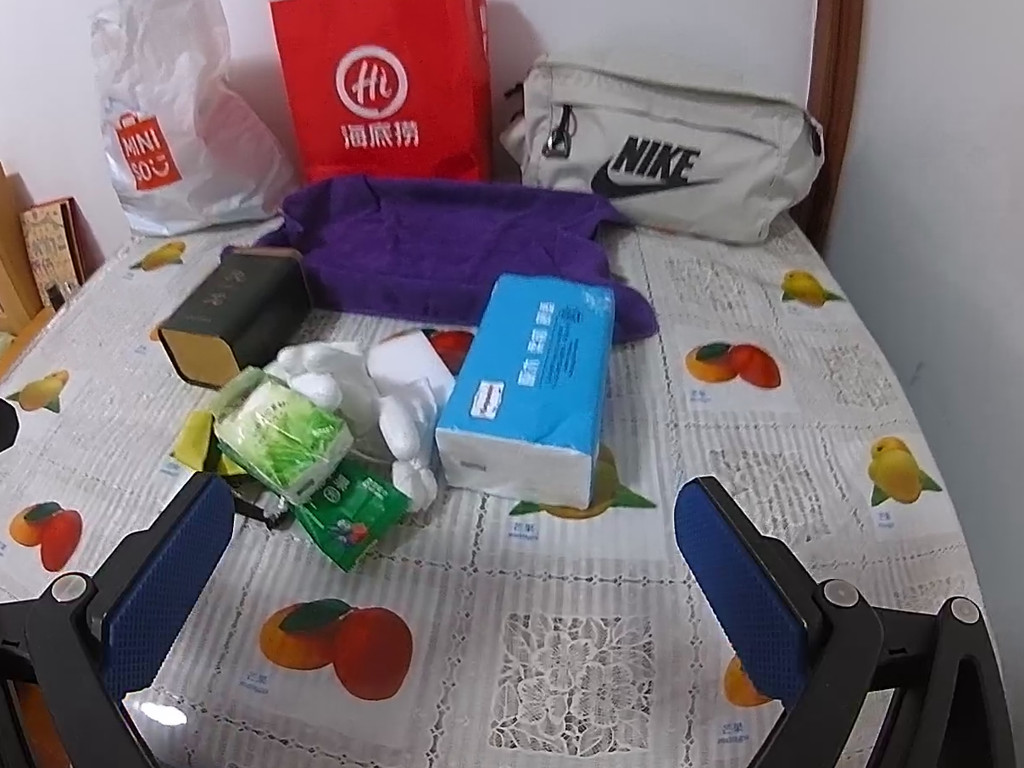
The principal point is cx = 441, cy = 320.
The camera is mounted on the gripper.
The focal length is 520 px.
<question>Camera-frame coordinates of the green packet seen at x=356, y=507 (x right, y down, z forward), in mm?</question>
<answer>[-54, 100, 276]</answer>
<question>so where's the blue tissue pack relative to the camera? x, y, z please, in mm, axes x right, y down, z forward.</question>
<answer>[36, 49, 278]</answer>
